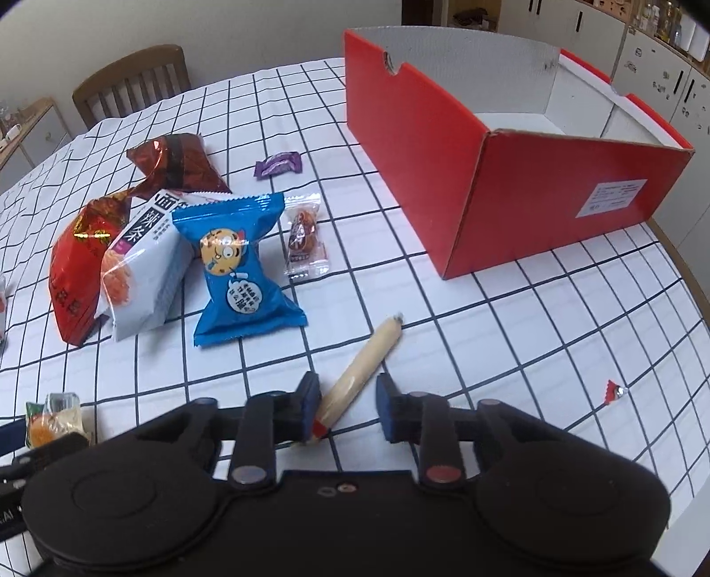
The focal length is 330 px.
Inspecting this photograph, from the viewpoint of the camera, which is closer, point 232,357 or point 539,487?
point 539,487

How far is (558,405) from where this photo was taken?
6.03 inches

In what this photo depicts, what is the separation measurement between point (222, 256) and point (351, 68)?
192mm

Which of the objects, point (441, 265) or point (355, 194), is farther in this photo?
point (355, 194)

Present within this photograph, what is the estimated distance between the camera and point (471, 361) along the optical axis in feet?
0.560

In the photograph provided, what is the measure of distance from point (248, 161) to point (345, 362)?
0.205 m

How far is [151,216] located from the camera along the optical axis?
0.174m

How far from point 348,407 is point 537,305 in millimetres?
133

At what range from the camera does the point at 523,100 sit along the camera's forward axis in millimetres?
299

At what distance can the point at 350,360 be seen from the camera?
17.4cm

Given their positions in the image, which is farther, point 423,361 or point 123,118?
point 123,118

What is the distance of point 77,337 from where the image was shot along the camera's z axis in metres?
0.174

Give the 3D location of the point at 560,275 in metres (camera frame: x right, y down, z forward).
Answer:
(0.148, -0.019, 0.197)

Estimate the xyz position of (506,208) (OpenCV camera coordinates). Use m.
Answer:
(0.080, -0.048, 0.150)

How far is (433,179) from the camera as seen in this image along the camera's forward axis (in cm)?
16.7

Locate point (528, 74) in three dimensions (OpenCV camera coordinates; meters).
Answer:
(0.204, -0.259, 0.268)

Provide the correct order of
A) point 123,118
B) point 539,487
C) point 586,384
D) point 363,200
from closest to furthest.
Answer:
point 539,487
point 586,384
point 363,200
point 123,118

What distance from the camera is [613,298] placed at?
0.607 ft

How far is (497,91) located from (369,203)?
22.5cm

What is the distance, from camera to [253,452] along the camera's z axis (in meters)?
0.065

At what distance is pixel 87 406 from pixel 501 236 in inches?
11.00

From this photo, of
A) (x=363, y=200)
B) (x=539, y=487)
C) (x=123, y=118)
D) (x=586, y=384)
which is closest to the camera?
(x=539, y=487)

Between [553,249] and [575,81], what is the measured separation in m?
0.238
